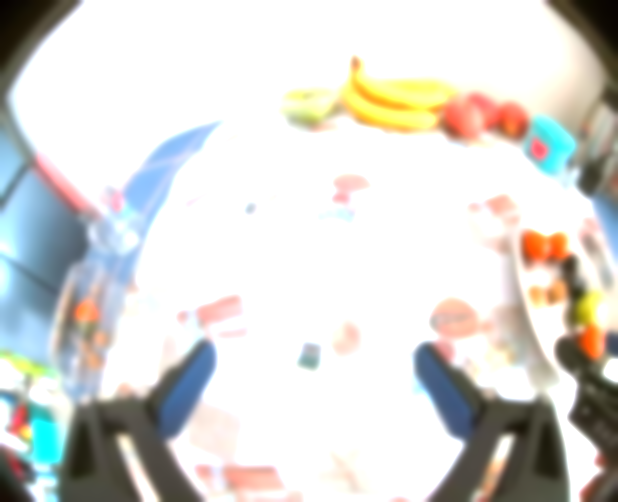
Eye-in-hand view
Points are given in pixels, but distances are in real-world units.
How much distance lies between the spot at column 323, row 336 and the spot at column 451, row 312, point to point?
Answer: 12.2 cm
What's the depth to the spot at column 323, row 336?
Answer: 20.5 cm
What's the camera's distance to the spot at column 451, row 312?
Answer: 19.1 cm
